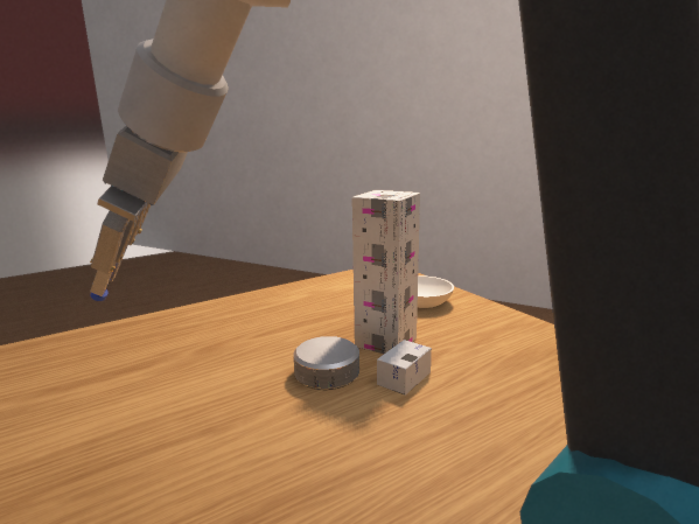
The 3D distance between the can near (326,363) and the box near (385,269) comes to 0.147 m.
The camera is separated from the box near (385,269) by 0.618 m.
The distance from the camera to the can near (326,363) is 0.564 m.
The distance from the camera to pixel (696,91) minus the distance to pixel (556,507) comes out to -0.043 m.
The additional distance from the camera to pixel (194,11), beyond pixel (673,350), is 0.041 m.
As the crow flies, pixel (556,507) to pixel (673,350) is 0.100 m.
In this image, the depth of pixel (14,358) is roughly 0.664 m.
